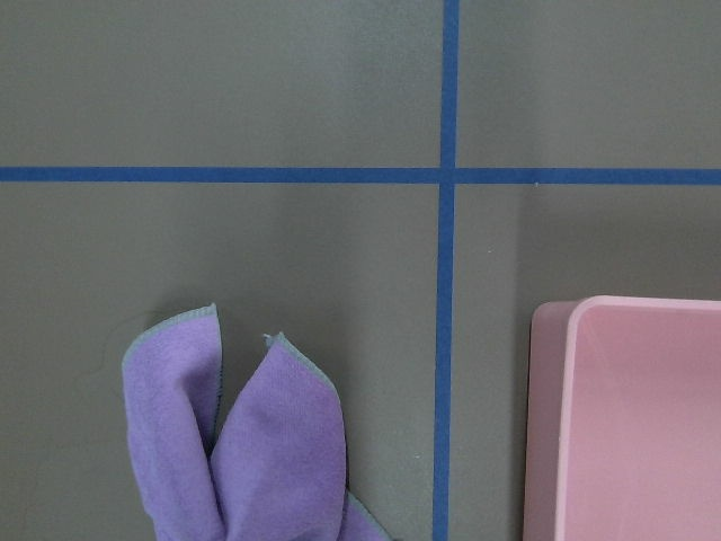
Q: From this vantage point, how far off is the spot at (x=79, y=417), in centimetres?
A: 35.5
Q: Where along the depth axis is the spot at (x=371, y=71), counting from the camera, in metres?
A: 0.338
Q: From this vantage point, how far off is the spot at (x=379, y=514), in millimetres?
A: 340
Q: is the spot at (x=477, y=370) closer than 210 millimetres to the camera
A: no
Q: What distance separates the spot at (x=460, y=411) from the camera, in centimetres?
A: 33.5
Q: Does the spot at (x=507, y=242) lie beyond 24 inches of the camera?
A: no
